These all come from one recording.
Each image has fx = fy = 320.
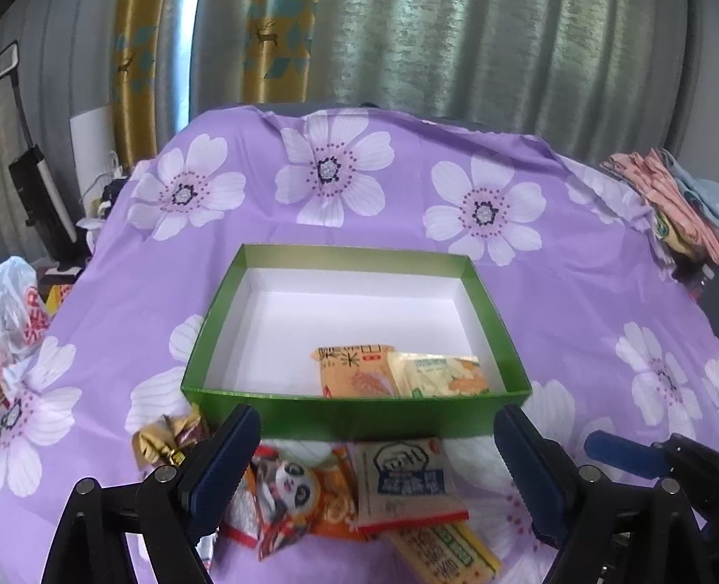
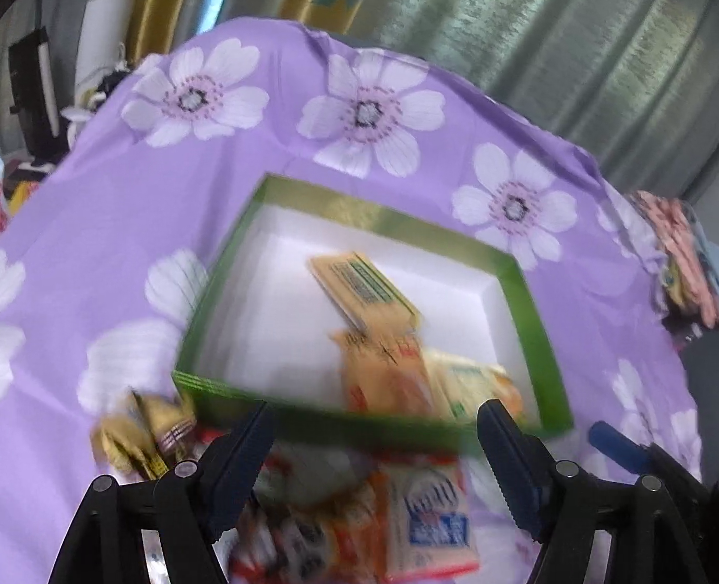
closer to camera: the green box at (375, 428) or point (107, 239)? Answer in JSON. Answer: {"answer": "green box at (375, 428)"}
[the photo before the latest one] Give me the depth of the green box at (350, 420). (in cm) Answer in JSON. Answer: {"answer_cm": 22.0}
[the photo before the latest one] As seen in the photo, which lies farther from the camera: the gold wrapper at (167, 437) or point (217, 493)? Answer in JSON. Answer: {"answer": "gold wrapper at (167, 437)"}
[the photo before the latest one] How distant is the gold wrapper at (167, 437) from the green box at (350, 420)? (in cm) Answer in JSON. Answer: {"answer_cm": 14.0}
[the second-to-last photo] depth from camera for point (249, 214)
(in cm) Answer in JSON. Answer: {"answer_cm": 55.3}
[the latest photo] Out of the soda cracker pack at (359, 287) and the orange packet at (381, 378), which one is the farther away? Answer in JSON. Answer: {"answer": "soda cracker pack"}
